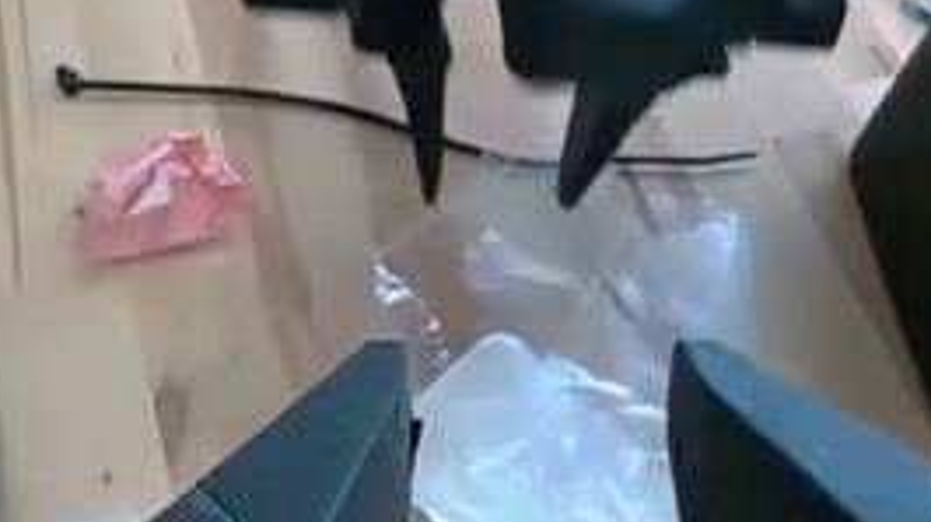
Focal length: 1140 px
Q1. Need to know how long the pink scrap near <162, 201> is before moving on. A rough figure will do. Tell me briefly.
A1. Approximately 6 centimeters.

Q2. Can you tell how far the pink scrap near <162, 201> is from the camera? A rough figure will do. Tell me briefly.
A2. I'd estimate 40 centimeters.

